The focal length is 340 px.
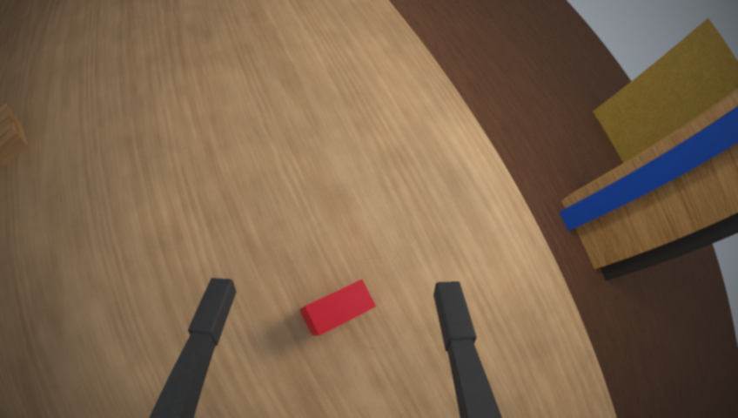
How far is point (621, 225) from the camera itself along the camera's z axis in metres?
1.32

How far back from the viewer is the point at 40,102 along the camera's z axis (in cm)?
16.6

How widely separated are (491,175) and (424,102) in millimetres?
86

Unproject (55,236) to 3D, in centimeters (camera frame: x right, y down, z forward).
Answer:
(-19.7, 1.7, 14.7)

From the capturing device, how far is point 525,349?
0.23m

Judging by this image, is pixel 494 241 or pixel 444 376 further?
pixel 494 241

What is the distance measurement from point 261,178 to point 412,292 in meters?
0.12

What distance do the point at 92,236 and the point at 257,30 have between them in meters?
0.21

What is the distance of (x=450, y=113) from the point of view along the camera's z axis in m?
0.29

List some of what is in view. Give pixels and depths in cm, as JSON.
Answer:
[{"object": "block", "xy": [337, 308], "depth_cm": 17.1}]

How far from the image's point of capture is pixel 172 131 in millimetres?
199

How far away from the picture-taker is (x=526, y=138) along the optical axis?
170.3 cm

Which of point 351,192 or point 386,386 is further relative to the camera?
point 351,192

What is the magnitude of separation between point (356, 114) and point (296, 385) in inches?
7.62

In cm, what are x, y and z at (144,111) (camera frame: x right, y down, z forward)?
(-15.9, -6.9, 19.6)

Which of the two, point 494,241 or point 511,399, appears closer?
point 511,399

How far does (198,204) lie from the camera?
18.9 cm

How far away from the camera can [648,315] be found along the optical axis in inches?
63.08
